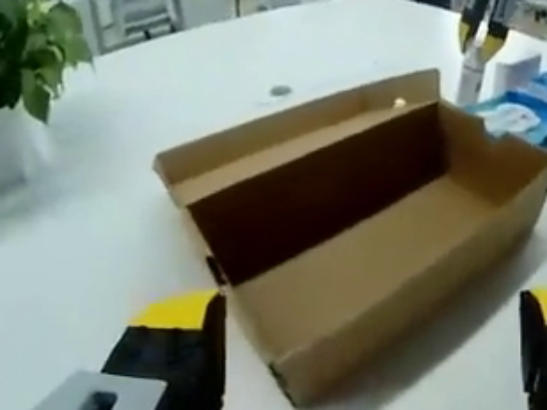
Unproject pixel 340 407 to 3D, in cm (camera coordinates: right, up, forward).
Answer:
(3.7, -15.0, 24.5)

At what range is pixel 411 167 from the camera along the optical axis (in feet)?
1.280

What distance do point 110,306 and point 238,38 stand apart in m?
0.778

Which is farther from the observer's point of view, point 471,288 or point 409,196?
point 409,196

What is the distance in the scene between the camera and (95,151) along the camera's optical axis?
56.3cm

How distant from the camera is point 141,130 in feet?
1.947

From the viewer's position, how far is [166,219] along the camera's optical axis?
1.392ft

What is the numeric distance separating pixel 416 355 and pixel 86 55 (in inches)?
24.93

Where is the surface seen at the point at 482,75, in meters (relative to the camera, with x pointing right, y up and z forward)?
(0.286, 0.176, 0.437)

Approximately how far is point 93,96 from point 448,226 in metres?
0.742

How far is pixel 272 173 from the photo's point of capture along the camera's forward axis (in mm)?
318

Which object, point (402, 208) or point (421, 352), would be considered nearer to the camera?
point (421, 352)

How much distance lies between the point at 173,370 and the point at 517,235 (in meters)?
0.328

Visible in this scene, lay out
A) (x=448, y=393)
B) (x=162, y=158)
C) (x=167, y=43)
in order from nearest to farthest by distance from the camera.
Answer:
(x=448, y=393) < (x=162, y=158) < (x=167, y=43)

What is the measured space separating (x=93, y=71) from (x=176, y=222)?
0.682m

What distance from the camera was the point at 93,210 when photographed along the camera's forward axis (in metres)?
0.454

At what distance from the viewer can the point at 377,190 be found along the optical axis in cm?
38.1

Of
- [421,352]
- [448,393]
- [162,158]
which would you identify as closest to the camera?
[448,393]

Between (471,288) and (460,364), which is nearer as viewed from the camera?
(460,364)

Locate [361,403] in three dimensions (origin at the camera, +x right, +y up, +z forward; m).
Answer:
(0.053, -0.148, 0.243)

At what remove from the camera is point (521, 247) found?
0.307 m

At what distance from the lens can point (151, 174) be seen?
495 millimetres

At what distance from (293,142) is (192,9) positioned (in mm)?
2868
